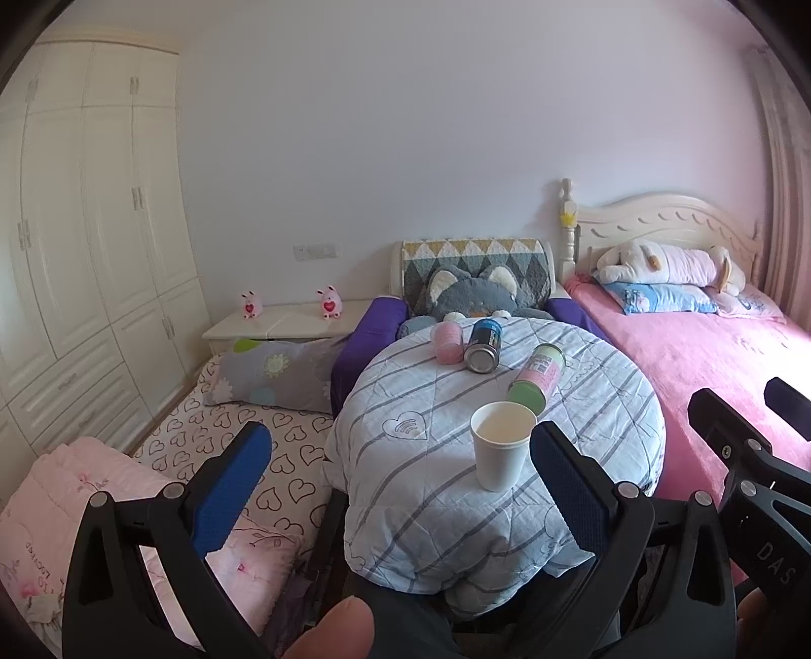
If a robot cleared objects in order of distance from the camera, nearest first, would the pink cup at (446, 342) be cleared before the grey plush?
[A] yes
[B] no
A
If the gripper always grabs whichever remaining object is closest to the camera, would it grab the white paper cup at (500, 446) earlier than the grey plush?
[A] yes
[B] no
A
